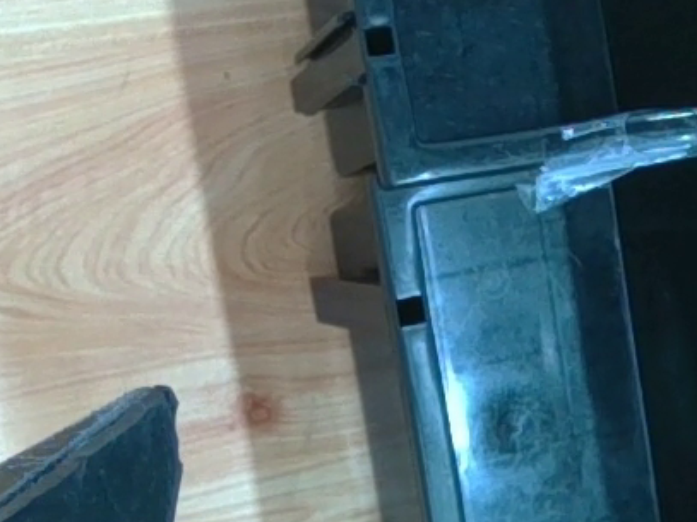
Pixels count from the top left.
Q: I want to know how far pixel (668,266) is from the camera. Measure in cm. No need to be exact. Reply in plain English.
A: It's about 35 centimeters away.
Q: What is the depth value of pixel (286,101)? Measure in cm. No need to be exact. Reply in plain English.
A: Maybe 35 centimeters.
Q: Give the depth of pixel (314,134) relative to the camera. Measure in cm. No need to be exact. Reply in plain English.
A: 35 centimeters, roughly.
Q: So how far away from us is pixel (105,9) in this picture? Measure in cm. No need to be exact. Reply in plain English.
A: Close to 33 centimeters.
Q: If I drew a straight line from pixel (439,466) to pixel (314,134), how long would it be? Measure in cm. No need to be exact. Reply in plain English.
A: Straight line: 12 centimeters.
